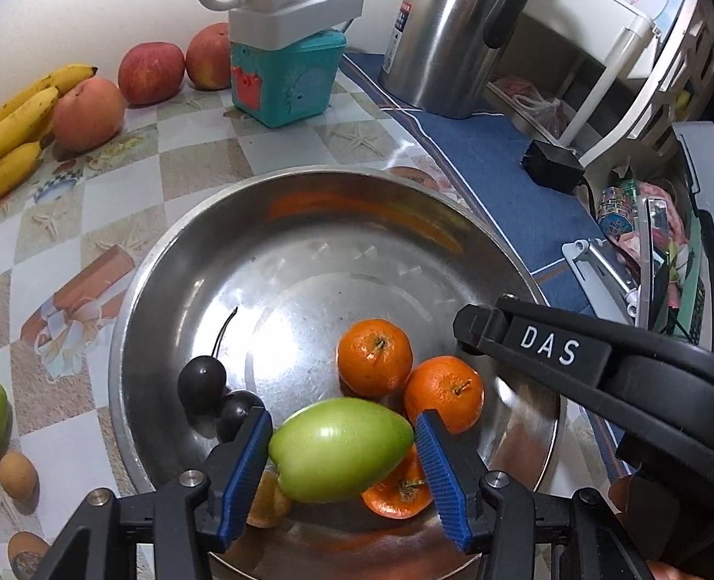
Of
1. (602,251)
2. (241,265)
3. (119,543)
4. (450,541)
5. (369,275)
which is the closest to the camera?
(119,543)

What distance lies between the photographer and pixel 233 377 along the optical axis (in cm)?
15.3

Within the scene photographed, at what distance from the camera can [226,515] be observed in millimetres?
59

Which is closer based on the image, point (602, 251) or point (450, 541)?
point (450, 541)

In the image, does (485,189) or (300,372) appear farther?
(485,189)

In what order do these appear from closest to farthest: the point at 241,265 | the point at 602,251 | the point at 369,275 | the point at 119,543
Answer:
1. the point at 119,543
2. the point at 241,265
3. the point at 369,275
4. the point at 602,251

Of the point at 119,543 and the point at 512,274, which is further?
the point at 512,274

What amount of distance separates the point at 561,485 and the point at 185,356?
0.243 m

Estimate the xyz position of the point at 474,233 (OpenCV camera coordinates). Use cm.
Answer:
(7.5, -3.8, 20.2)

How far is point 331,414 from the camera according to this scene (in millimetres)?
107

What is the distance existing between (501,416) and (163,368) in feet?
0.607

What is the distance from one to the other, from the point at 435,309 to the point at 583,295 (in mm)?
165

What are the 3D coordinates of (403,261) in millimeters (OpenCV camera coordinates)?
(30, -18, 211)

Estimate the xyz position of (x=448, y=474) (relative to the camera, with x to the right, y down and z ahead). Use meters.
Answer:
(0.025, 0.047, 0.075)

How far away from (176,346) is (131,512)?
0.337ft

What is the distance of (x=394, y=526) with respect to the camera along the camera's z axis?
5.21 inches

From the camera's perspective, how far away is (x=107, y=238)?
17.2 centimetres

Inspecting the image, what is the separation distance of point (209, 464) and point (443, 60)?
0.394 metres

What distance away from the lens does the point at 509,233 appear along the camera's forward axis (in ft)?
0.847

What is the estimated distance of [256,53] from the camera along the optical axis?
0.196 metres

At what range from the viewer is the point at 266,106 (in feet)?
0.786

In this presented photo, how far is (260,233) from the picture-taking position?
0.618 ft

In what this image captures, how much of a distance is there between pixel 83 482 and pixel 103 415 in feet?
0.130
